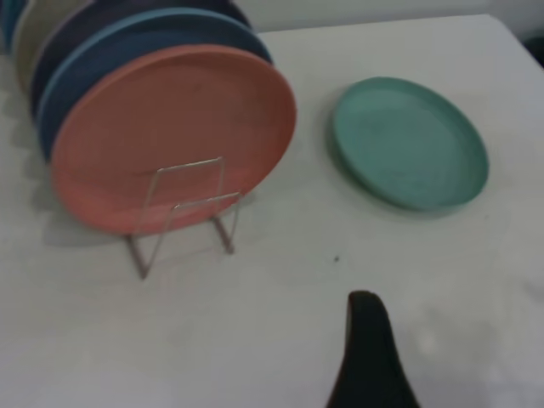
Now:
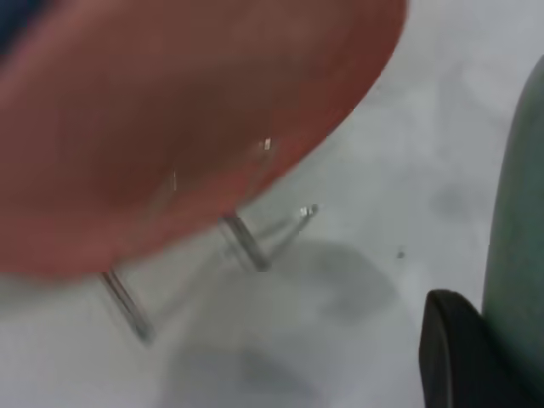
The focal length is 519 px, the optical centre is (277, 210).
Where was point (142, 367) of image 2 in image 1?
[139, 293]
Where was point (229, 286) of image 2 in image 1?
[205, 258]
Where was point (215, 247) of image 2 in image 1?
[200, 234]
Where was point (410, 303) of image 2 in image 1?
[336, 292]
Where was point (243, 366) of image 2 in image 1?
[204, 306]
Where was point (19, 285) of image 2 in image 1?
[77, 236]
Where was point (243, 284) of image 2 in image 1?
[214, 259]
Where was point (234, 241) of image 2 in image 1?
[213, 234]
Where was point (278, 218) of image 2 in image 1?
[247, 223]
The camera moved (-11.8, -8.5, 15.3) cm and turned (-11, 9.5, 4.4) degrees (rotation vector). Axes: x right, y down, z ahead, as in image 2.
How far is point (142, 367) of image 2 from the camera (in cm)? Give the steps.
Match in image 1: (139, 293)
Lens distortion: small
With the camera's turn undone = (139, 293) rotated by (11, -9.5, -4.4) degrees = (48, 209)
Parallax in y = 209 - 367 = -158 px
Pixels from centre = 209 - 210 = -1 px
Depth = (focal length * move down - pixels from centre * move ahead) / parallax = (519 * (-8.5) - (-1) * 15.3) / (-158) = (-4411.5 - (-15.3)) / (-158) = -4396.2 / (-158) = 27.8 cm
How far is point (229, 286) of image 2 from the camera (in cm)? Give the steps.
Match in image 1: (205, 258)
Lens distortion: small
With the camera's turn undone = (205, 258) rotated by (11, -9.5, -4.4) degrees = (114, 167)
Parallax in y = 167 - 286 = -119 px
Pixels from centre = 167 - 210 = -43 px
Depth = (focal length * move down - pixels from centre * move ahead) / parallax = (519 * (-8.5) - (-43) * 15.3) / (-119) = (-4411.5 - (-657.9)) / (-119) = -3753.6 / (-119) = 31.5 cm
